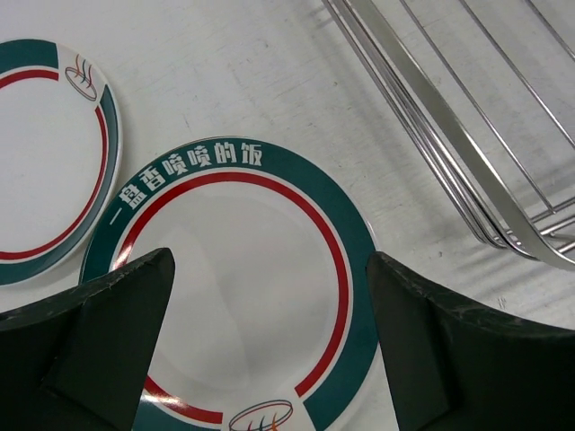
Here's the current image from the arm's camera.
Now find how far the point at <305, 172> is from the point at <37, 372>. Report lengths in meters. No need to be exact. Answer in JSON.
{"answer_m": 0.17}
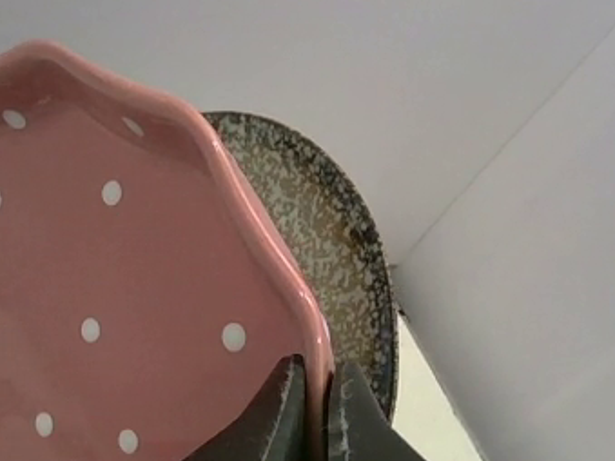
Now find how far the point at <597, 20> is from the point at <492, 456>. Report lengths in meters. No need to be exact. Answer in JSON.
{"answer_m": 0.45}
